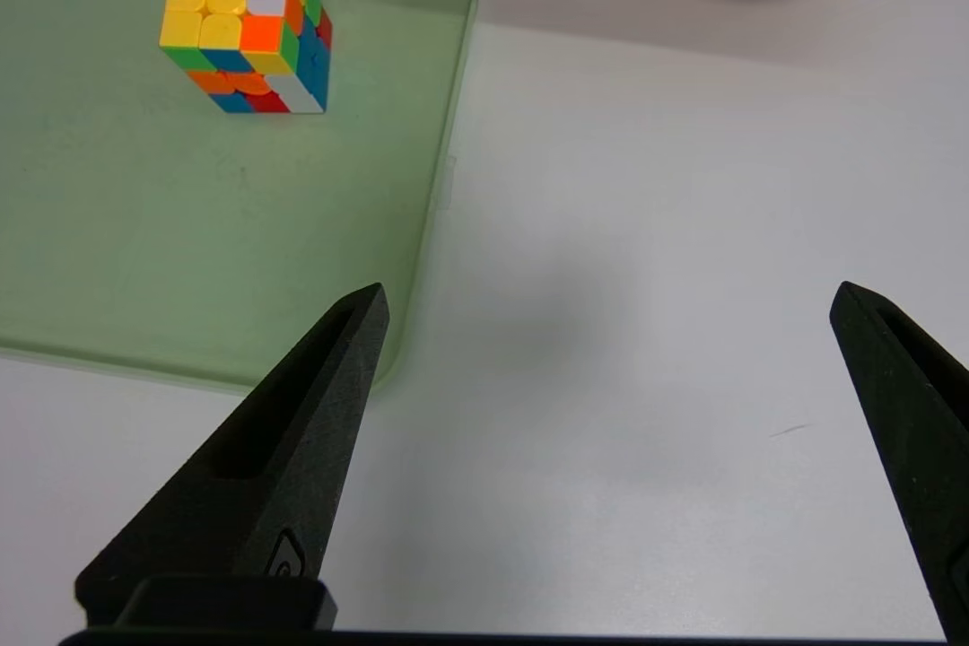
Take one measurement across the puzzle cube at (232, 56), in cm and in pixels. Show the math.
Physical span ~ 7.5 cm
Edge pixels: (169, 56), (329, 56)
Span in pixels = 329 - 169 = 160 px
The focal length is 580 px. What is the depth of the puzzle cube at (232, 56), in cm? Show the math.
Depth = focal length * physical span / span in pixels = 580 * 7.5 / 160 = 27.2 cm
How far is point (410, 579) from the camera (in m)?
0.277
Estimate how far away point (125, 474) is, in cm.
28.3
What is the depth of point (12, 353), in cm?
29.1
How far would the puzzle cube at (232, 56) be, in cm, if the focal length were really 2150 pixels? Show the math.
Depth = focal length * physical span / span in pixels = 2150 * 7.5 / 160 = 100.8 cm
